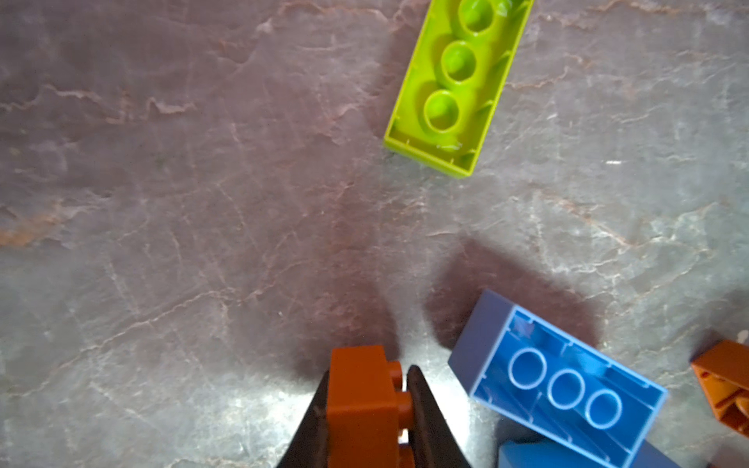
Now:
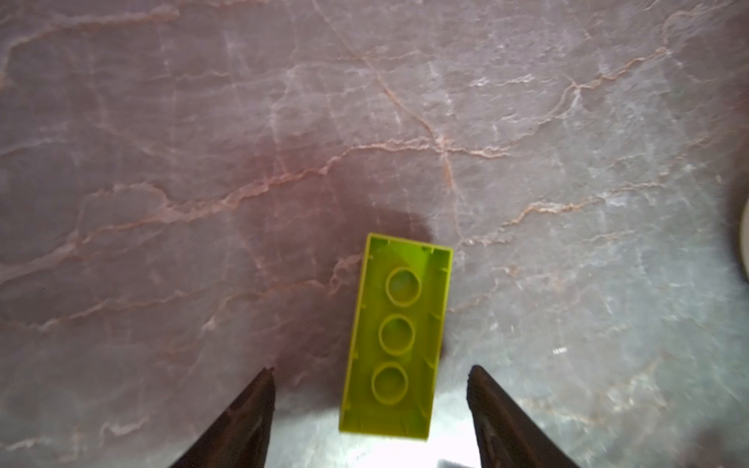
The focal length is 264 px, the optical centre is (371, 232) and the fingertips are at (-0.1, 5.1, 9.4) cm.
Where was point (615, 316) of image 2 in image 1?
[681, 145]
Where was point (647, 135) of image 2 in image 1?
out of view
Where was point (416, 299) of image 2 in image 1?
[488, 30]
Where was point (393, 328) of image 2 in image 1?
[457, 57]
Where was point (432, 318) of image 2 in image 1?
[500, 53]
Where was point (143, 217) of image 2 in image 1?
out of view
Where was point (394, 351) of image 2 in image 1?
[453, 80]
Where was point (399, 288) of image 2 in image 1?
[472, 16]
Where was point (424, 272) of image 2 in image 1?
[503, 4]
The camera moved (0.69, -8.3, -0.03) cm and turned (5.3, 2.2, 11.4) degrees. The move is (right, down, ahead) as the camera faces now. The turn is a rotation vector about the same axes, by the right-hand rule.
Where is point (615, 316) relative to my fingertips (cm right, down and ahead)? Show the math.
Same point in image 1: (681, 145)
Lens distortion: small
With the camera's turn undone = (681, 145) rotated by (-5.3, -2.2, -11.4) degrees = (629, 121)
Parallax in y = 121 - 316 = -195 px
Pixels from centre = 121 - 232 = -111 px
Depth = (focal length * move down - pixels from centre * move ahead) / parallax = (264 * (-8.3) - (-111) * (-0.03)) / (-195) = (-2191.2 - 3.33) / (-195) = -2194.53 / (-195) = 11.3 cm
Right of the camera: about 10.5 cm
Down from the camera: about 3.4 cm
From the fingertips = (right, down, depth) - fingertips = (10.5, 3.4, 11.3) - (-0.1, 5.1, 9.4) = (10.6, -1.7, 1.9) cm
Is that point where the fingertips would close? no
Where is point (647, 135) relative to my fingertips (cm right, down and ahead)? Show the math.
Same point in image 1: out of view, so can't triangulate
Depth by eye: about 12.3 cm
Right of the camera: about 12.9 cm
Down from the camera: about -4.2 cm
From the fingertips = (right, down, depth) - fingertips = (12.9, -4.2, 12.3) - (-0.1, 5.1, 9.4) = (13.0, -9.3, 2.9) cm
Is that point where the fingertips would close? no
